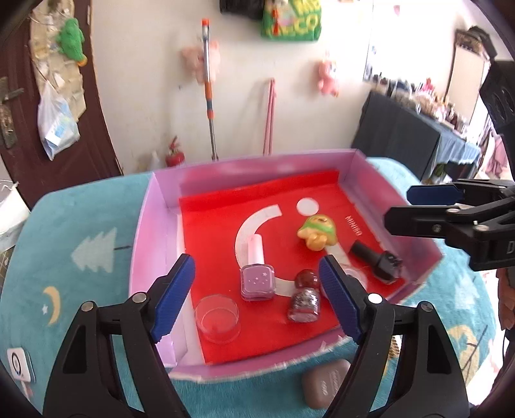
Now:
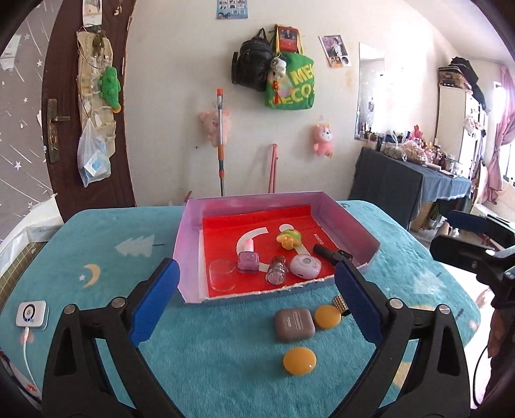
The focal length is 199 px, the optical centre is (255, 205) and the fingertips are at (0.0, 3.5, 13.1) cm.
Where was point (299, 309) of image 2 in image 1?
[337, 365]
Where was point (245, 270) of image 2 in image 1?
[253, 298]
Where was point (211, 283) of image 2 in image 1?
[204, 330]
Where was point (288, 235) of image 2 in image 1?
[317, 231]
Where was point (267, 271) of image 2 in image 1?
[289, 301]
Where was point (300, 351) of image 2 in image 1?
out of view
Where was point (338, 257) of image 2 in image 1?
[387, 266]
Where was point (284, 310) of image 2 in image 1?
[316, 368]
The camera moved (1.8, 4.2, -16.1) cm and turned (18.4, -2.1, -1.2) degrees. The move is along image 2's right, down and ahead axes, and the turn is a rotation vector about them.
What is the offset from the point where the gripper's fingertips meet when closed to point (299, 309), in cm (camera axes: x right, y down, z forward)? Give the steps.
Same point in image 1: (337, 365)
Lens distortion: too large to triangulate
Depth ≈ 22.8 cm
Right of the camera ≈ 5.7 cm
Down from the camera ≈ 13.6 cm
From the fingertips = (right, down, depth) − fingertips = (5.7, 13.6, 22.8) − (0.0, 3.5, 13.1) = (5.7, 10.1, 9.7) cm
Between the fingers? no
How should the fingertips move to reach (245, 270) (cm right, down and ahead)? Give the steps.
Same point in image 1: (253, 298)
Lens distortion: small
With the camera's turn undone = (253, 298) rotated by (-18.4, 2.1, 1.2) degrees = (258, 394)
Parallax in y = 394 − 270 = 124 px
Pixels from centre = 394 − 205 = 189 px
Depth = (focal length × move down − pixels from centre × move ahead) ÷ parallax = (199 × 4.2 − 189 × (-16.1)) ÷ 124 = (835.8 − (-3042.9)) ÷ 124 = 3878.7 ÷ 124 = 31.3 cm
Right of the camera ≈ -1.7 cm
Down from the camera ≈ 10.7 cm
From the fingertips = (right, down, depth) − fingertips = (-1.7, 10.7, 31.3) − (0.0, 3.5, 13.1) = (-1.7, 7.2, 18.2) cm
Between the fingers? no
